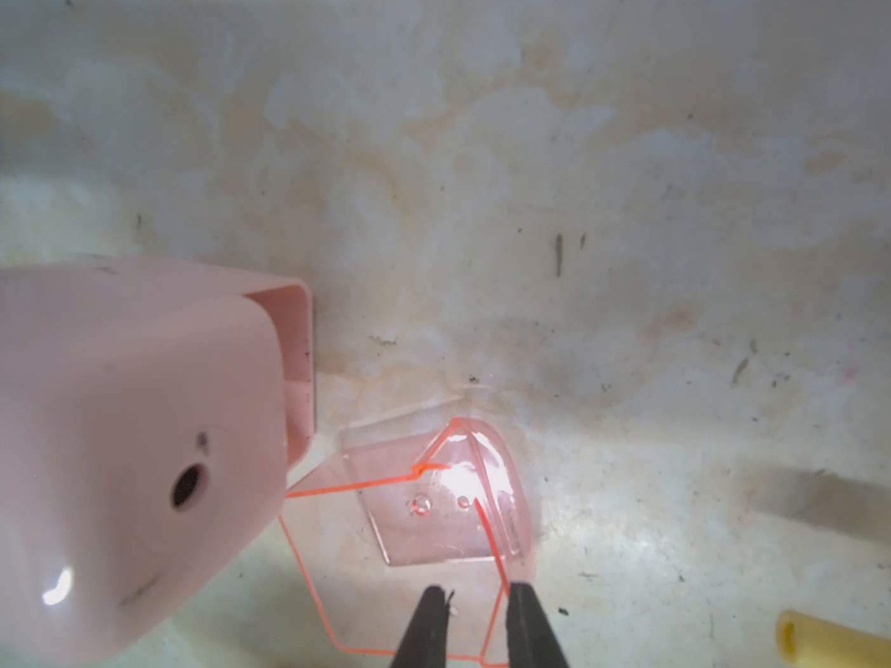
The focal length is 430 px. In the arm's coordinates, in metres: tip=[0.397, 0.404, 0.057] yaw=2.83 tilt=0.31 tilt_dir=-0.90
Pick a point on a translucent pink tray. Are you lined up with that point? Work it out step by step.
Translucent pink tray: at (405, 515)
Where the gripper would land: (516, 479)
Error right in the picture ≈ -0.038 m
Error up in the picture ≈ -0.020 m
Picture right, in the arm's axes = (cos(yaw), sin(yaw)) = (cos(2.83), sin(2.83)) = (-0.952, 0.307)
Picture up, in the arm's axes = (-sin(yaw), cos(yaw)) = (-0.307, -0.952)
Move = error right · picture right + error up · picture up = -0.038 · (-0.952, 0.307) + (-0.020) · (-0.307, -0.952) = (0.042, 0.007) m
Target = tip + move = (0.397, 0.404) + (0.042, 0.007) = (0.439, 0.411) m
Distance to move = √(0.042² + 0.007²) = 0.043 m
Lined up (within 0.02 m)? 0.043 ≥ 0.02, so no
